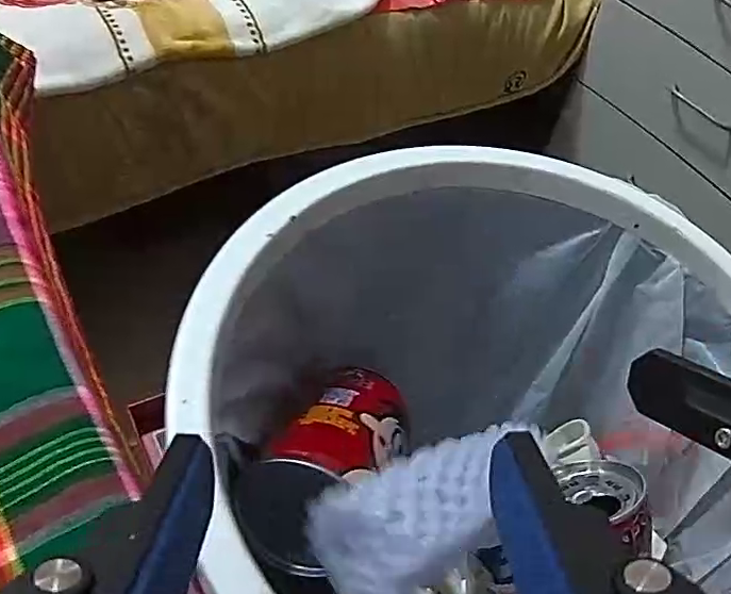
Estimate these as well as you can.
deeper of the point at column 637, row 212 and the point at column 485, row 7: point at column 485, row 7
d(the point at column 513, row 258, the point at column 485, row 7) (centimeters): 52.8
distance camera to the point at column 138, row 137 (centimeters): 55.2
depth of the point at column 362, row 473 (centimeters): 21.4
